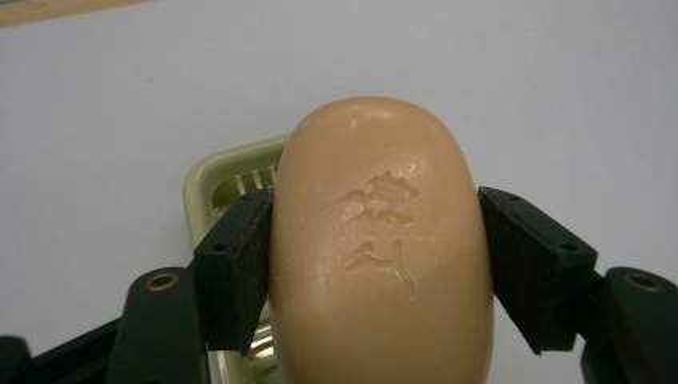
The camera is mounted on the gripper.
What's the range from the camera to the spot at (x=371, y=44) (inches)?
10.2 inches.

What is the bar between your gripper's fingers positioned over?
It is over a pale green slatted dish.

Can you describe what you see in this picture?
Two black gripper fingers hold an orange-tan bar of soap with an embossed mark above a pale green slatted dish on a white surface.

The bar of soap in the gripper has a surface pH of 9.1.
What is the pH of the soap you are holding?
pH 9.1

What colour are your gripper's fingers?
Black

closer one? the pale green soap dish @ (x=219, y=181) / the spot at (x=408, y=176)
The spot at (x=408, y=176).

